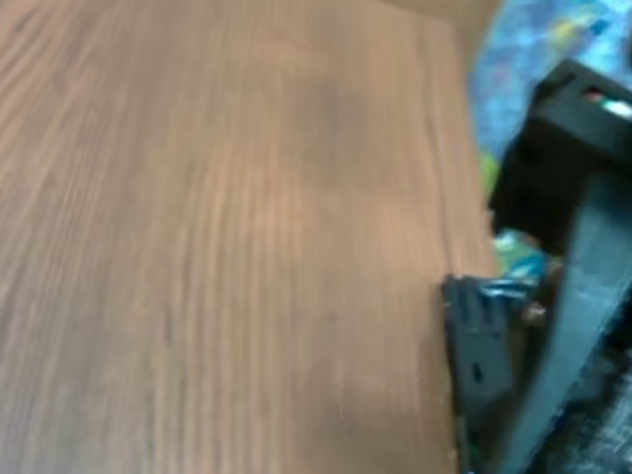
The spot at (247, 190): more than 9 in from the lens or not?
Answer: yep
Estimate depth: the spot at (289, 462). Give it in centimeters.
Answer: Maybe 43.3 cm.
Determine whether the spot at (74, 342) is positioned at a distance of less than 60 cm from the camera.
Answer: yep
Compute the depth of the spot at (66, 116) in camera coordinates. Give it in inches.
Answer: I'd say 22.6 in.
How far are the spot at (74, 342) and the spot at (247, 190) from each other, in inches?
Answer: Around 7.2 in, point to point.
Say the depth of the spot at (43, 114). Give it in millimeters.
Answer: Approximately 571 mm.
